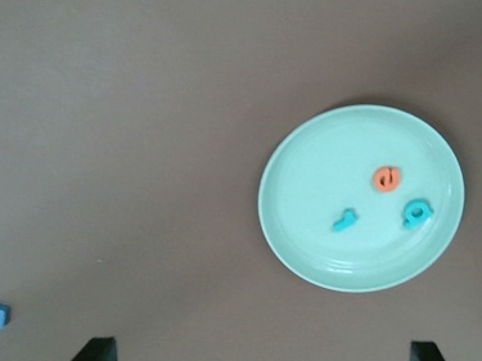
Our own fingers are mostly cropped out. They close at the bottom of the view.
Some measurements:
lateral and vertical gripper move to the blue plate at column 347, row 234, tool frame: Right by 6.2cm / down by 4.5cm.
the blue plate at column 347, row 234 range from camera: 51.3cm.
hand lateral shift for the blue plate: Right by 6.2cm.
